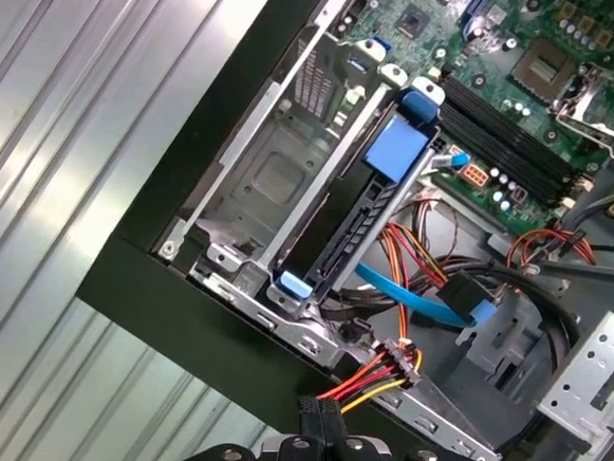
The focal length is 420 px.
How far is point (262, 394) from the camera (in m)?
0.193
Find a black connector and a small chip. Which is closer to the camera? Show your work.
Black connector: pixel (462, 294), depth: about 15.5 cm
Small chip: pixel (412, 22), depth: about 33.2 cm
Comparison: 15.5 < 33.2
Closer to the camera: black connector
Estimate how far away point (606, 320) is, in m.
0.203
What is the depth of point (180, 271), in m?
0.193
